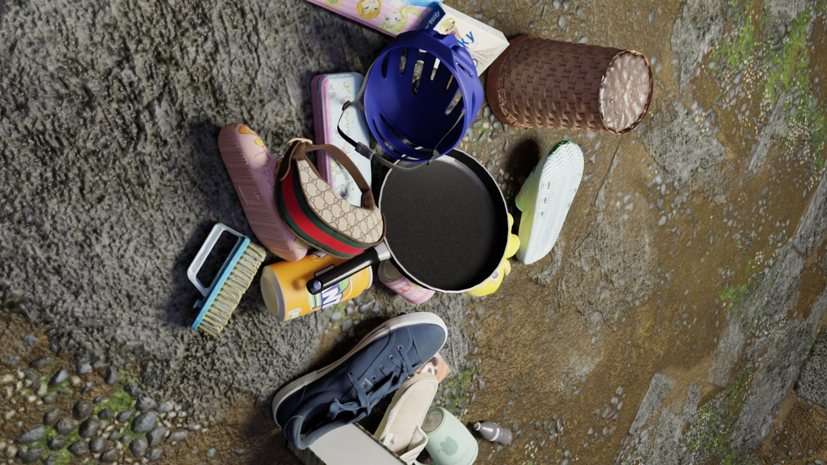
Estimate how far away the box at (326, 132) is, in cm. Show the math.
Opposite edges: (338, 73), (349, 203)
Real size across the view ≈ 18.2 cm
Size in the image = √((349 − 338)² + (203 − 73)²) = 130 px
Focal length ≈ 590 px
Distance from the camera = focal length × real size / size in the image = 590 × 18.2 / 130 = 82.6 cm
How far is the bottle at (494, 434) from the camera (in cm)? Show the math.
Opposite edges: (472, 424), (512, 439)
Real size across the view ≈ 8.5 cm
Size in the image = √((512 − 472)² + (439 − 424)²) = 43 px
Distance from the camera = focal length × real size / size in the image = 590 × 8.5 / 43 = 116.6 cm
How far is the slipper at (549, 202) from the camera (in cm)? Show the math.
Opposite edges: (570, 140), (520, 261)
Real size across the view ≈ 23.4 cm
Size in the image = √((570 − 520)² + (261 − 140)²) = 131 px
Distance from the camera = focal length × real size / size in the image = 590 × 23.4 / 131 = 105.4 cm
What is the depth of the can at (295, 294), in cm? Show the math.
Opposite edges: (262, 297), (371, 267)
Real size across the view ≈ 15.8 cm
Size in the image = √((371 − 262)² + (297 − 267)²) = 113 px
Distance from the camera = focal length × real size / size in the image = 590 × 15.8 / 113 = 82.5 cm
